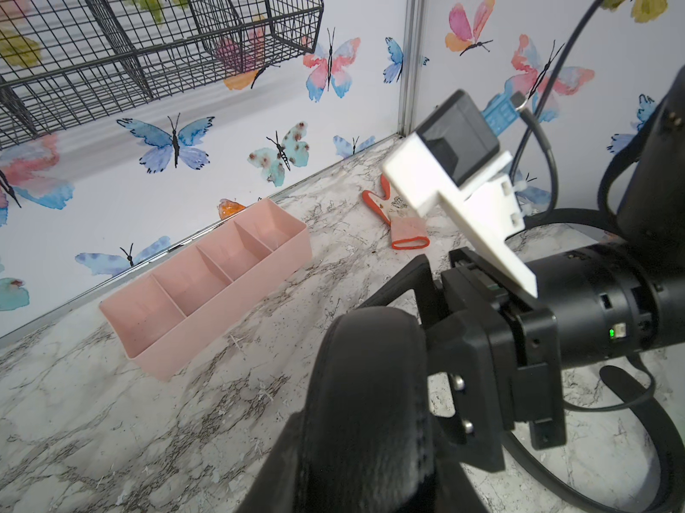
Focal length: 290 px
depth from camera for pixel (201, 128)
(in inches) 20.4 inches
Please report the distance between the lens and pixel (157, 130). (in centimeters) 48.0 centimeters
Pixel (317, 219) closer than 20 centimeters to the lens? No
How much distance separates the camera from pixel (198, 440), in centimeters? 34.6 centimeters
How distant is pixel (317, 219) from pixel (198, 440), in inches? 15.1 inches
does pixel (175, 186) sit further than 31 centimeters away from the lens Yes
